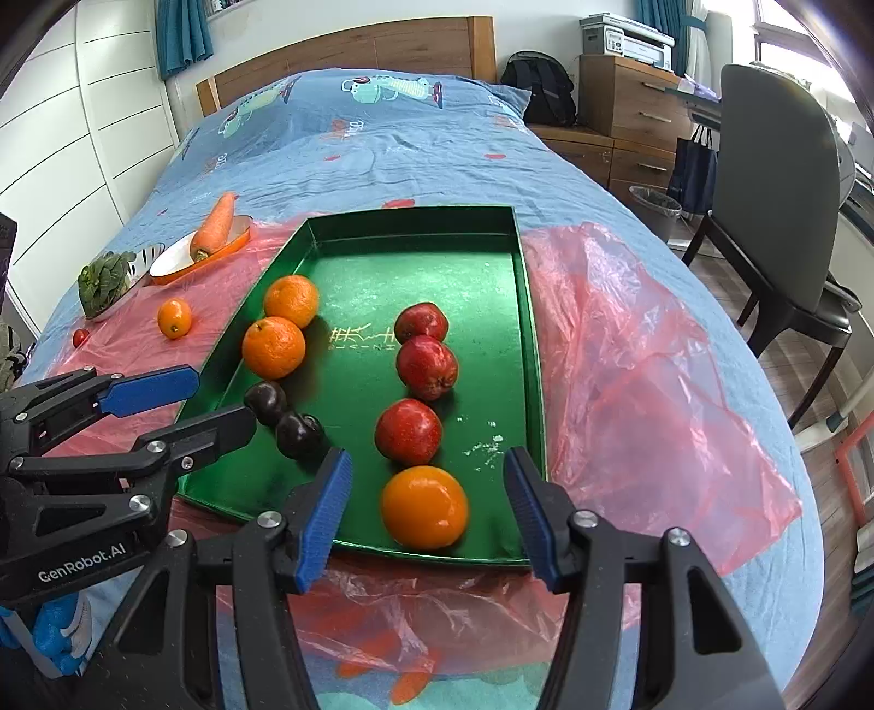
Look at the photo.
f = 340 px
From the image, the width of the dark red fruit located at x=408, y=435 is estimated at three centimetres.
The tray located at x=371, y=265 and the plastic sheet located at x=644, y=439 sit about twenty-six centimetres from each other.
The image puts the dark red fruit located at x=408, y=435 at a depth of sixteen centimetres.
